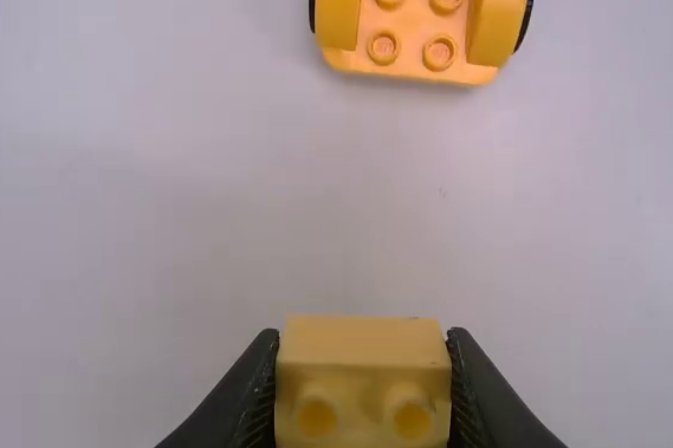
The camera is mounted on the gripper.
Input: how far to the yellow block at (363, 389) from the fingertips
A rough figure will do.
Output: about 11 mm
